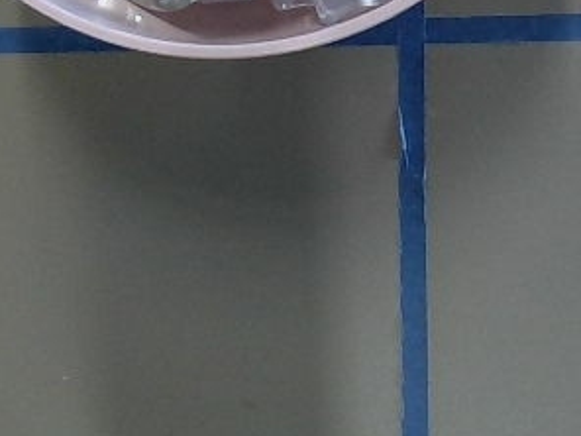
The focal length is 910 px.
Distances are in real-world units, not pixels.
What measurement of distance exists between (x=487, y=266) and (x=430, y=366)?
4.3 centimetres

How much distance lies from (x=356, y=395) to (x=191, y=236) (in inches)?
3.41

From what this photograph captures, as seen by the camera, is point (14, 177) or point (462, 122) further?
point (14, 177)

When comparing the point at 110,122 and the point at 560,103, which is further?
the point at 110,122

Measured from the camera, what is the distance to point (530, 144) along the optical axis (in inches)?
12.97

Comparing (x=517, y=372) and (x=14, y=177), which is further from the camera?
(x=14, y=177)

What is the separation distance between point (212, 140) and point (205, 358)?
8.3 centimetres

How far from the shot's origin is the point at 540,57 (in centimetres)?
32.6

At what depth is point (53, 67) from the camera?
35.6cm

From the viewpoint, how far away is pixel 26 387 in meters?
0.367

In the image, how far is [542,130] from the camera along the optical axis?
0.328 metres

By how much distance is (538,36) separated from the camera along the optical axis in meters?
0.325

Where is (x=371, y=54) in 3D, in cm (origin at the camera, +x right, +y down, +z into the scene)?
(3.0, -6.1, 33.6)

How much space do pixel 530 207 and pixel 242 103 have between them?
115 millimetres

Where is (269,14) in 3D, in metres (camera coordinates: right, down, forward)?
(-0.007, -0.066, 0.296)

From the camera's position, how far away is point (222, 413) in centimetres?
35.5

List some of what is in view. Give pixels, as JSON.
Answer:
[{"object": "pink bowl", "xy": [279, 30]}]

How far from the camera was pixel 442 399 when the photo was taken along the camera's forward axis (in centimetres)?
34.2
